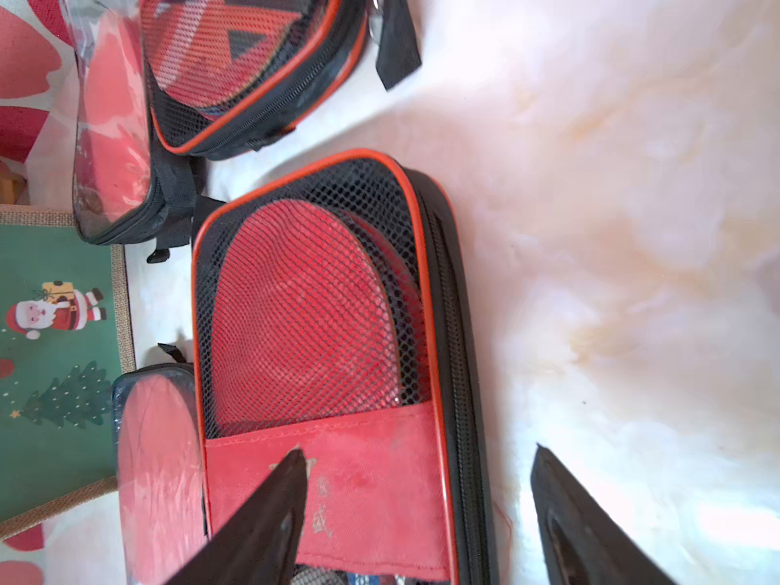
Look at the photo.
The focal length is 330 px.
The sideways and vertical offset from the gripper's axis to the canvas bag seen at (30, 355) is 33.4cm left and 9.0cm down.
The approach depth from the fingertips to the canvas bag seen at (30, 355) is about 16.3cm.
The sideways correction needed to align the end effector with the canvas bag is 33.4cm left.
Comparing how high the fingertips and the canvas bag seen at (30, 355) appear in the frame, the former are lower.
